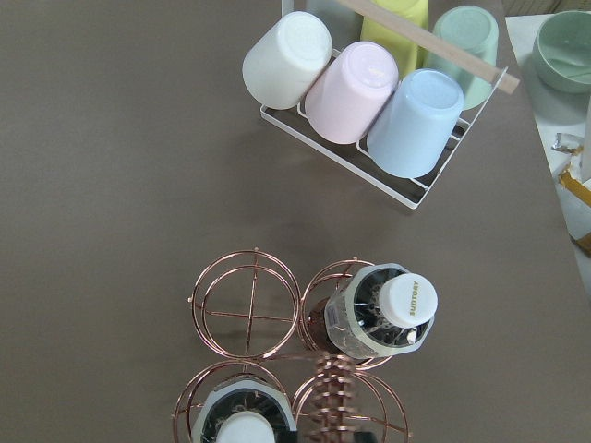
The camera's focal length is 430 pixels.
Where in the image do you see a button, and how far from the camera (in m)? not in the image
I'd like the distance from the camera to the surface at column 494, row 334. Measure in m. 0.462
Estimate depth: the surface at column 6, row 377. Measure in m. 0.451
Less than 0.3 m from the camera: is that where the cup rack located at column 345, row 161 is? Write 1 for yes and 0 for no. 0
